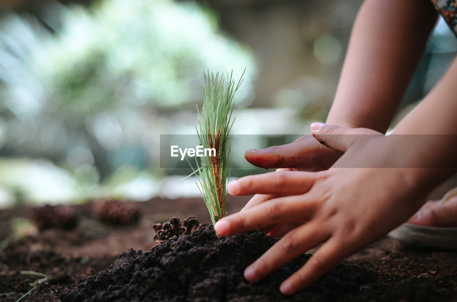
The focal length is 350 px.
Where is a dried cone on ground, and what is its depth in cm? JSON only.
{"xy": [176, 228], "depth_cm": 28.2}
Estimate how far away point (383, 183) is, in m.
0.207
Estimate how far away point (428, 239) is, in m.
0.370
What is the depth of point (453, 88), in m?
0.205
